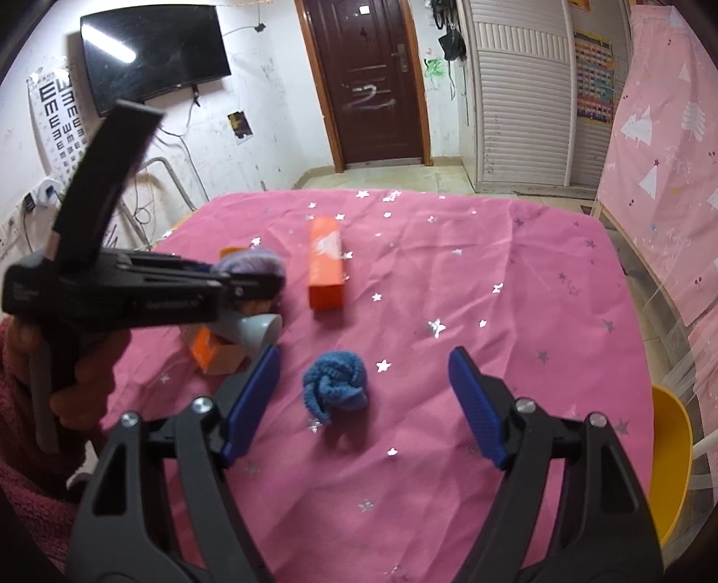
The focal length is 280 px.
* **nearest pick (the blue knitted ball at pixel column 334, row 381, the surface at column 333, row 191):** the blue knitted ball at pixel column 334, row 381
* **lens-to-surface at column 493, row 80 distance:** 1.22 m
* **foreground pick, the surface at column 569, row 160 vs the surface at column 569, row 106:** the surface at column 569, row 106
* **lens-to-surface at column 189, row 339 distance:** 0.17 m
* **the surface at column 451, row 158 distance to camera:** 2.22 m
